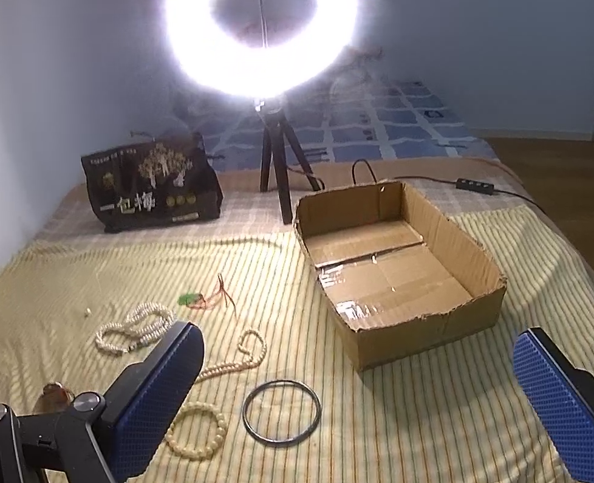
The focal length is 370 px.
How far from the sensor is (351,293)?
43.1 cm

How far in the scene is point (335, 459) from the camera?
271 millimetres

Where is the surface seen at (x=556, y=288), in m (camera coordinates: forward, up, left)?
(0.378, -0.064, -0.316)

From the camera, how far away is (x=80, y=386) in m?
0.35

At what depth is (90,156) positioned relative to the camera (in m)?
0.57

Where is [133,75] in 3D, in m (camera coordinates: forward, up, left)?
(1.021, 0.506, 0.536)

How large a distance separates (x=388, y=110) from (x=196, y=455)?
114.8cm

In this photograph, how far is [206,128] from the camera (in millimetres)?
1166

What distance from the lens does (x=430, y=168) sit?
701 mm

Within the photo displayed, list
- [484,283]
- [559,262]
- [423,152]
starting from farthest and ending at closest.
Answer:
[423,152]
[559,262]
[484,283]

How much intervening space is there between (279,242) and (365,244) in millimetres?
123

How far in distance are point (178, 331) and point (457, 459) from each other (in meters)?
0.27

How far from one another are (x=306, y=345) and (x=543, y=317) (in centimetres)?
26.8

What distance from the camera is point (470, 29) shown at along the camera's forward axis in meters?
1.46

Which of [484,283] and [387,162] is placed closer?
[484,283]

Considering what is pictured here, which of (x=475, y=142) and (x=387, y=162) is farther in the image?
(x=475, y=142)

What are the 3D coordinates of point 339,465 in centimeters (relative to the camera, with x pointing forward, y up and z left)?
(26.5, -18.4, -2.8)

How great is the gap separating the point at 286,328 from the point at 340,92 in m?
1.08

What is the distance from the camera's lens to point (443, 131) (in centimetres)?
95.3

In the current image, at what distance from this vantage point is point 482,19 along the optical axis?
4.654 ft

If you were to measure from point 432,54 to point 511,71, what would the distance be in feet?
1.45

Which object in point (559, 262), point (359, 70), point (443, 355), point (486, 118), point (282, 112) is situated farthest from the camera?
point (486, 118)

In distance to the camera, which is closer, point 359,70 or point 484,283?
point 484,283
